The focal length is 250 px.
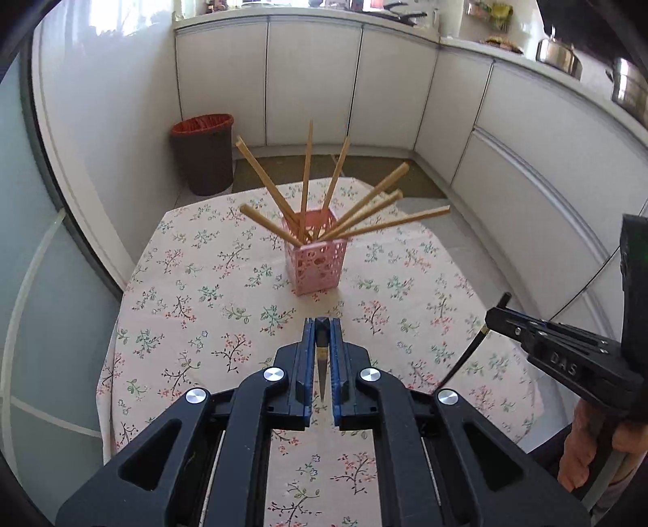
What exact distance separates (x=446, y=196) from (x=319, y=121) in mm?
736

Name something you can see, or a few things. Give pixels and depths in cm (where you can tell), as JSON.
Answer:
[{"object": "dark waste bin", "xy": [205, 154], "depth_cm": 80.6}, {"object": "flowered tablecloth", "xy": [203, 292], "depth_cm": 35.8}, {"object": "pink lattice holder", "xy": [318, 264], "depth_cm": 33.3}, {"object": "dark chopstick", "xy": [323, 361]}]

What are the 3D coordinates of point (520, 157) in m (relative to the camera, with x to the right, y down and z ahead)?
(0.677, -0.370, 0.601)

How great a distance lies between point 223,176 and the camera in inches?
37.03

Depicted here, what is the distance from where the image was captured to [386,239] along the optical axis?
475mm

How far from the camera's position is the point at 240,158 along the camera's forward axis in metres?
1.161

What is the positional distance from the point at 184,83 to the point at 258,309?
1.085 meters

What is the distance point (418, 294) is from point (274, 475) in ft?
1.122

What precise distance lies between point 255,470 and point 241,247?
16.43 inches

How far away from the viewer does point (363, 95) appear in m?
0.988

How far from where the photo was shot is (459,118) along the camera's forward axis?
2.781 ft

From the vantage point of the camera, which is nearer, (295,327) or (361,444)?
(361,444)

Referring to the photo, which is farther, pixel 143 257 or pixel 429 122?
pixel 429 122

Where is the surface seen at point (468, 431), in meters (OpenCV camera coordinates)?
(0.038, 0.044, 0.047)

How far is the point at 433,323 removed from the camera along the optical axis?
0.358 m

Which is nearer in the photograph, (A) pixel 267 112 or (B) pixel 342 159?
(B) pixel 342 159

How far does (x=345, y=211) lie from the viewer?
0.513 metres

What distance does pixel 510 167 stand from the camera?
660 millimetres
